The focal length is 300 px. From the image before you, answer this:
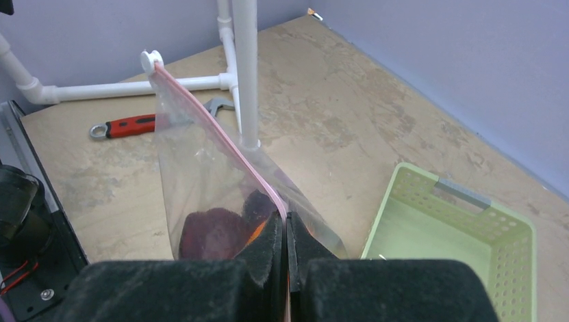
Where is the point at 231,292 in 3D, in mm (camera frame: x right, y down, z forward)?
(-6, 15, 34)

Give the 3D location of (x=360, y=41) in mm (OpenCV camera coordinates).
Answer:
(197, -310, 768)

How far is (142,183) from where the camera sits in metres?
0.481

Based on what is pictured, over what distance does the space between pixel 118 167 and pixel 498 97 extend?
0.724 m

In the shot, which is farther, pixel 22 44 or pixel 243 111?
pixel 22 44

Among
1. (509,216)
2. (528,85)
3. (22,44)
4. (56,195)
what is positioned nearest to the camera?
(509,216)

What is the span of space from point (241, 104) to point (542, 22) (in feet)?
1.681

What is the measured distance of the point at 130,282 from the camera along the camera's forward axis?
0.107ft

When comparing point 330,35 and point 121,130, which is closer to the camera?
point 121,130

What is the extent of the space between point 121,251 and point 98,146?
20.1 cm

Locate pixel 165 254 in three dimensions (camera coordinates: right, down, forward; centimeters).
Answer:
(-16.9, 13.3, 42.0)

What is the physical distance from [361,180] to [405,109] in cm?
23.2

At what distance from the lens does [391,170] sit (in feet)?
1.789

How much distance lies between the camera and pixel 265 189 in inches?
5.76

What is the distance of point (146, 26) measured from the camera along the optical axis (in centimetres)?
60.1

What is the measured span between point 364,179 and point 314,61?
33.4cm

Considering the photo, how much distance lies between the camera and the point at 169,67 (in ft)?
2.121

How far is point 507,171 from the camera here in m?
0.572

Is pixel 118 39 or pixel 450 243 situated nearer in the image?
pixel 450 243

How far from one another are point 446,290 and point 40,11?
65.4cm

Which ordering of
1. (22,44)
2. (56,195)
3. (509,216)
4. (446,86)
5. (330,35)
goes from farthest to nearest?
(330,35)
(446,86)
(22,44)
(56,195)
(509,216)

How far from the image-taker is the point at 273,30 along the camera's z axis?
2.531 feet

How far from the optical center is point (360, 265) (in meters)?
0.034
